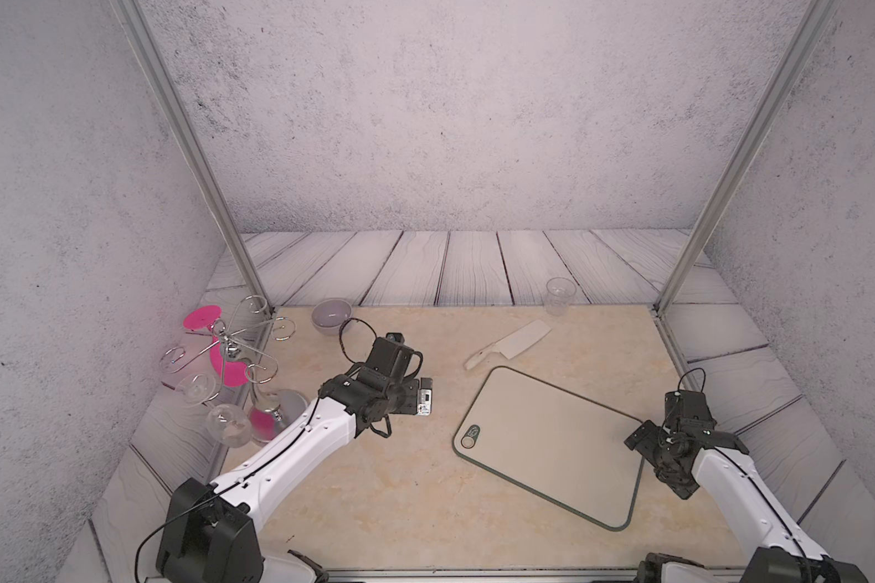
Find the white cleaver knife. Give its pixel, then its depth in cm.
(510, 345), 114.3 cm
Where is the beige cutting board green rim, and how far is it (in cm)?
(569, 449), 93.9 cm
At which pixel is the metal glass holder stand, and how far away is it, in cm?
(237, 338), 78.3 cm
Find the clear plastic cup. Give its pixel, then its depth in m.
(560, 289), 1.221 m
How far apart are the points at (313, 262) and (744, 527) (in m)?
1.064
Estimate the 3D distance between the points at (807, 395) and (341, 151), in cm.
106.0
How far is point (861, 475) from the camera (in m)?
0.684
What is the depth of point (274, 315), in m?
1.251
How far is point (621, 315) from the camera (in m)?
1.226
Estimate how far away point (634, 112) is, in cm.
86.7
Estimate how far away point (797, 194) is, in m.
0.800
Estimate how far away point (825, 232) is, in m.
0.739
